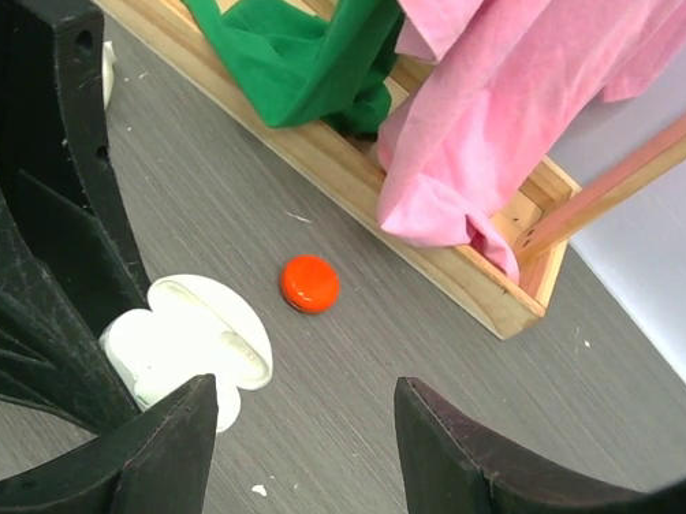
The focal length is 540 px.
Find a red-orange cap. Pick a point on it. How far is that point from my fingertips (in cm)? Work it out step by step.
Where the fingertips would meet: pixel (304, 387), depth ≈ 14.9 cm
Red-orange cap: pixel (309, 279), depth ≈ 43.6 cm
Forward = object depth - fingertip depth = 43.6 - 14.9 = 28.7 cm
Right of the fingertips ≈ 0.0 cm
Down from the fingertips ≈ -5.3 cm
Total distance = √(forward² + right² + down²) = √(28.7² + 0.0² + (-5.3)²) = 29.2 cm
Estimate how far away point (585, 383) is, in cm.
56.4
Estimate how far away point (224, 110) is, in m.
0.498
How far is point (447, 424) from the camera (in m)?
0.103
